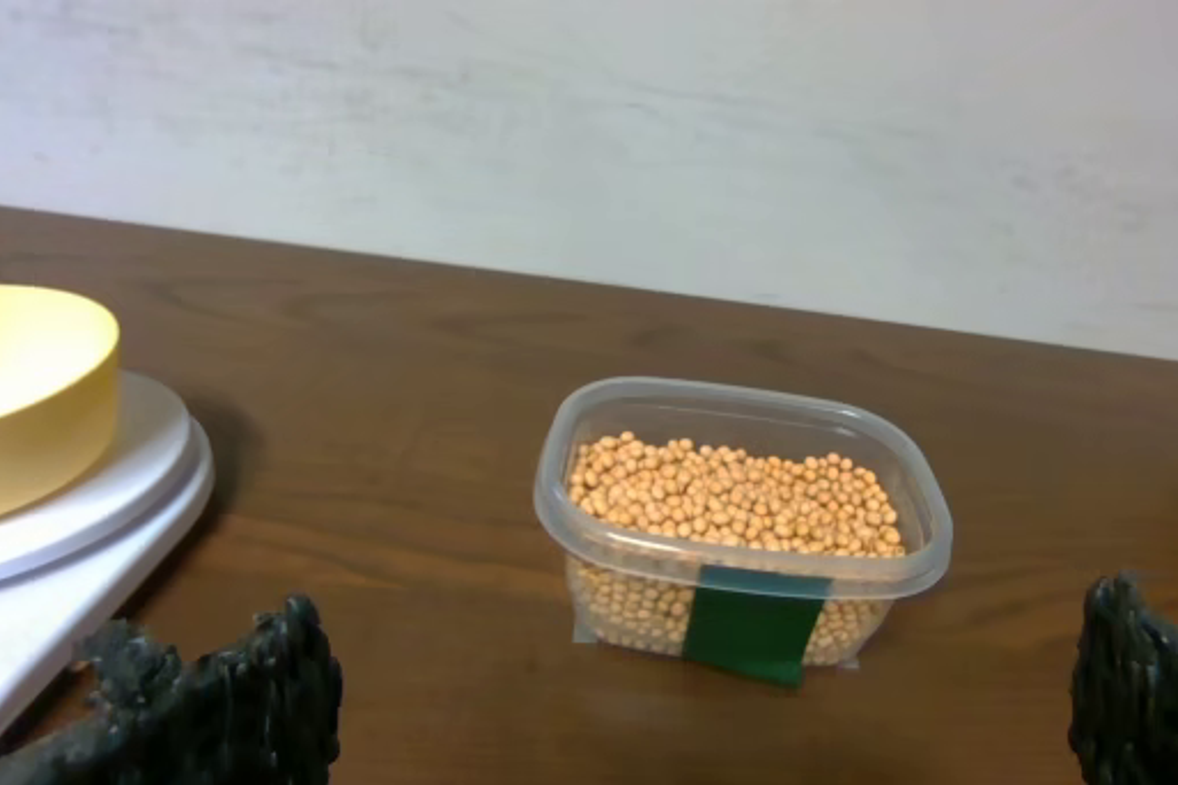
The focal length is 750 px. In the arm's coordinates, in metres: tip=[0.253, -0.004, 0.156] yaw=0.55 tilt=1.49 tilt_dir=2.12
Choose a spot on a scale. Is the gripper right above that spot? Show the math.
Scale: pixel (60, 558)
Going straight down, the gripper lands: below the image
Offset right in the image ≈ -0.212 m
Offset up in the image ≈ 0.136 m
Image right, in the arm's axes = (cos(yaw), sin(yaw)) = (cos(0.55), sin(0.55)) = (0.853, 0.523)
Image up, in the arm's axes = (-sin(yaw), cos(yaw)) = (-0.523, 0.853)
Move = offset right · image right + offset up · image up = -0.212 · (0.853, 0.523) + 0.136 · (-0.523, 0.853) = (-0.252, 0.005) m
Target = tip + move = (0.253, -0.004) + (-0.252, 0.005) = (0.001, 0.001) m
Distance to move = √((-0.252)² + 0.005²) = 0.252 m
Lined up (within 0.02 m)? 0.252 ≥ 0.02, so no
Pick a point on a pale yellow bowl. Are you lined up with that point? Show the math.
Pale yellow bowl: pixel (40, 336)
Going straight down, the gripper lands: below the image
Offset right in the image ≈ -0.262 m
Offset up in the image ≈ 0.211 m
Image right, in the arm's axes = (cos(yaw), sin(yaw)) = (cos(0.55), sin(0.55)) = (0.853, 0.523)
Image up, in the arm's axes = (-sin(yaw), cos(yaw)) = (-0.523, 0.853)
Move = offset right · image right + offset up · image up = -0.262 · (0.853, 0.523) + 0.211 · (-0.523, 0.853) = (-0.334, 0.043) m
Target = tip + move = (0.253, -0.004) + (-0.334, 0.043) = (-0.081, 0.039) m
Distance to move = √((-0.334)² + 0.043²) = 0.337 m
Lined up (within 0.02 m)? 0.337 ≥ 0.02, so no
